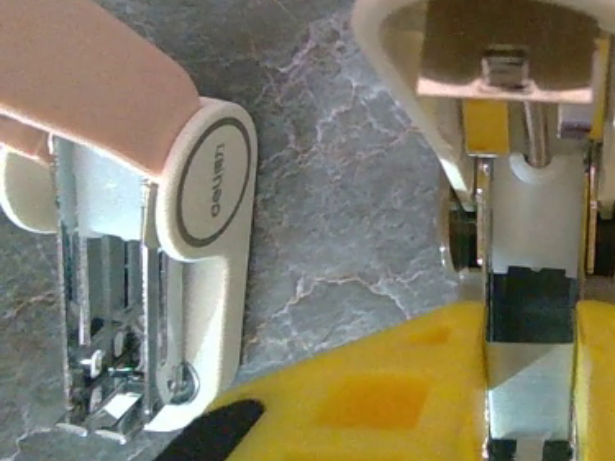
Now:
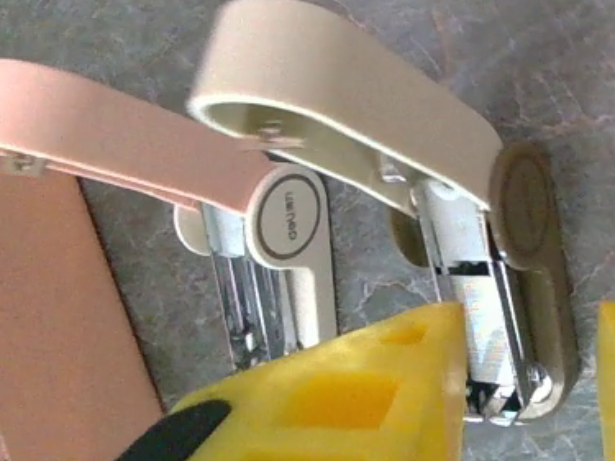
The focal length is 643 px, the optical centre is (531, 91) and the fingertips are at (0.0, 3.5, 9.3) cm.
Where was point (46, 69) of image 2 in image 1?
out of view
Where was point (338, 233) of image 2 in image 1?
[266, 207]
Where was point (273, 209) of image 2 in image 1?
[199, 170]
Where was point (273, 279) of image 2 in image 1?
[162, 274]
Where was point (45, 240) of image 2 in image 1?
out of view
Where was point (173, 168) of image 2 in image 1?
[63, 92]
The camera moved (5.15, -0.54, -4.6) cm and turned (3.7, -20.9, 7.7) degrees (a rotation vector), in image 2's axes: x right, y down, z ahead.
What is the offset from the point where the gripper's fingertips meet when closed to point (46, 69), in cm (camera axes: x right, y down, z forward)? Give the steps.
Same point in image 1: out of view, so can't triangulate
Depth ≈ 11.4 cm
Right of the camera = (x - centre x) · depth / focal length = (46 - 531) · 11.4 / 643 = -8.6 cm
Down from the camera = (y - centre y) · depth / focal length = (69 - 91) · 11.4 / 643 = -0.4 cm
Offset = (right, down, depth) - fingertips = (-8.6, -0.4, 11.4) - (0.0, 3.5, 9.3) = (-8.6, -3.9, 2.1) cm
Between the fingers? no
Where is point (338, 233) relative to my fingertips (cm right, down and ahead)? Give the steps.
Same point in image 1: (266, 207)
Lens distortion: small
With the camera's turn undone = (266, 207) rotated by (-3.7, 20.9, -7.7) degrees = (531, 258)
Parallax in x = 531 - 338 = 193 px
Pixels from centre = 531 - 531 = 0 px
Depth = (focal length · move right - pixels from centre · move ahead) / parallax = (643 · 5.15 - 0 · (-4.6)) / 193 = (3311.45 - 0) / 193 = 3311.45 / 193 = 17.2 cm
Right of the camera = (x - centre x) · depth / focal length = (338 - 531) · 17.2 / 643 = -5.2 cm
Down from the camera = (y - centre y) · depth / focal length = (233 - 91) · 17.2 / 643 = 3.8 cm
Offset = (right, down, depth) - fingertips = (-5.2, 3.8, 17.2) - (0.0, 3.5, 9.3) = (-5.2, 0.3, 7.9) cm
Between the fingers? no
